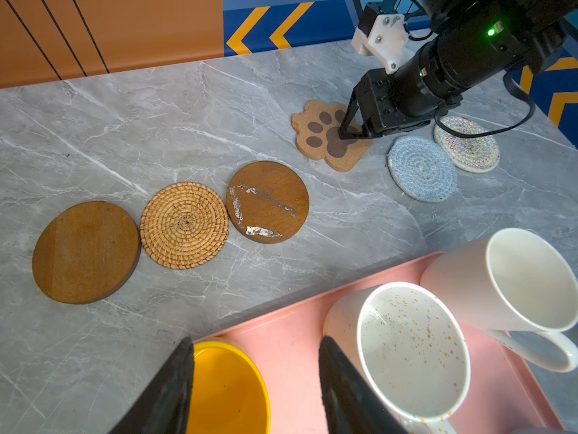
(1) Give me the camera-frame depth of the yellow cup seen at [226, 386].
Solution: 23.4 cm
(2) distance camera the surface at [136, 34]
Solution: 34.8 cm
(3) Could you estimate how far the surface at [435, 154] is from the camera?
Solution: 41.2 cm
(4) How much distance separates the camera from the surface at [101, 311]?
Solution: 23.8 cm
